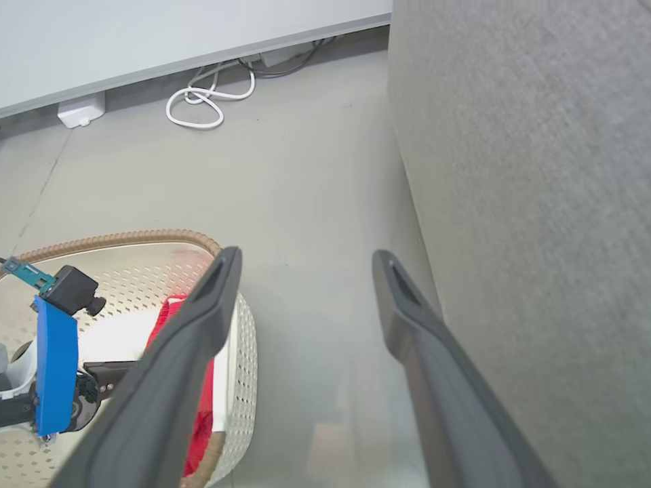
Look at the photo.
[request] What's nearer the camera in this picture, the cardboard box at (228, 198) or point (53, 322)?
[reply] Not found.
[request] Find the depth of point (31, 43). In m, please.
[reply] ~0.525m.
[request] Please compare point (446, 123) and point (608, 163) and say which is nearer to the camera.
[reply] Point (608, 163).
